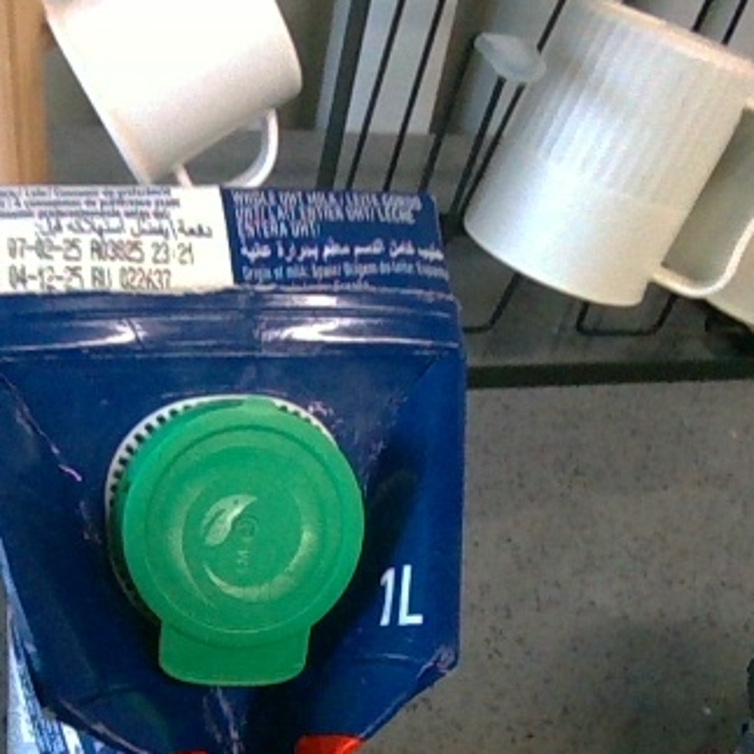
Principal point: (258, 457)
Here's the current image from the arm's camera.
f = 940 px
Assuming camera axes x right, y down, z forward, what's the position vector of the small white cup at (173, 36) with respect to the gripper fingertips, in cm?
(-3.6, -15.3, 18.9)

